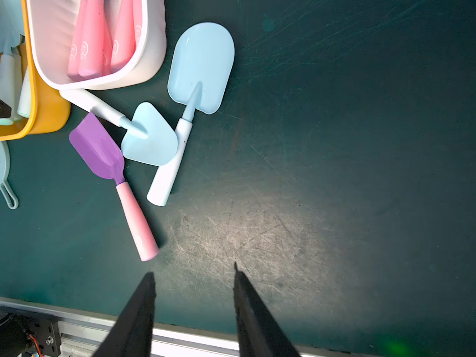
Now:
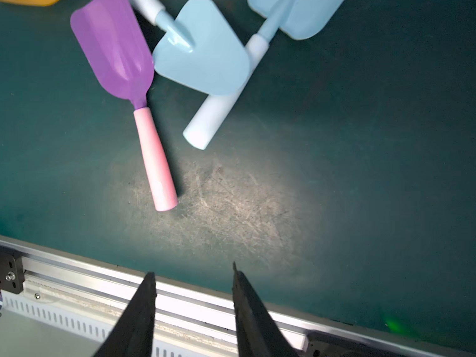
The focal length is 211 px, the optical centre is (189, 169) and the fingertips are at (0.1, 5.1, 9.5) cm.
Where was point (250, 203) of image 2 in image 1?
[214, 241]
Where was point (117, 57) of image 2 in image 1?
[101, 151]
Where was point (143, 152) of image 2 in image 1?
[126, 215]
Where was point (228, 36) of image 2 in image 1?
[163, 124]
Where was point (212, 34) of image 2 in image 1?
[154, 124]
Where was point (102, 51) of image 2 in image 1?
[91, 150]
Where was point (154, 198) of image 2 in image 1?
[138, 250]
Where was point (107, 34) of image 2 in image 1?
[92, 139]
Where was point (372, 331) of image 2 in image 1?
out of view
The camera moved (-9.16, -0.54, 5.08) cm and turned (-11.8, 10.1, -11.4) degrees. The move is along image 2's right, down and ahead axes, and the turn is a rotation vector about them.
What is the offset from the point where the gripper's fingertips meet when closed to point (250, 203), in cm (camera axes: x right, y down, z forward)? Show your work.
Same point in image 1: (214, 241)
Lens distortion: small
Without the rotation = (214, 241) rotated by (11.8, -10.1, 11.4) degrees = (167, 195)
Parallax in x = 167 − 250 = -83 px
Pixels from centre = 167 − 189 = -22 px
Depth = (focal length × move right − pixels from centre × move ahead) / parallax = (211 × (-9.16) − (-22) × 5.08) / (-83) = (-1932.76 − (-111.76)) / (-83) = -1821 / (-83) = 21.9 cm
Right of the camera ≈ 6.3 cm
Down from the camera ≈ 3.2 cm
From the fingertips = (right, down, depth) − fingertips = (6.3, 3.2, 21.9) − (0.1, 5.1, 9.5) = (6.2, -1.9, 12.4) cm
Would closing now pinch that exact spot? no
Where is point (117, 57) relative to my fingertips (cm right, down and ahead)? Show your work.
Same point in image 1: (101, 151)
Lens distortion: small
Without the rotation = (101, 151) rotated by (11.8, -10.1, 11.4) degrees = (58, 78)
Parallax in x = 58 − 117 = -59 px
Pixels from centre = 58 − 189 = -131 px
Depth = (focal length × move right − pixels from centre × move ahead) / parallax = (211 × (-9.16) − (-131) × 5.08) / (-59) = (-1932.76 − (-665.48)) / (-59) = -1267.28 / (-59) = 21.5 cm
Right of the camera ≈ -7.3 cm
Down from the camera ≈ -10.6 cm
From the fingertips = (right, down, depth) − fingertips = (-7.3, -10.6, 21.5) − (0.1, 5.1, 9.5) = (-7.4, -15.7, 12.0) cm
Would closing now pinch that exact spot? no
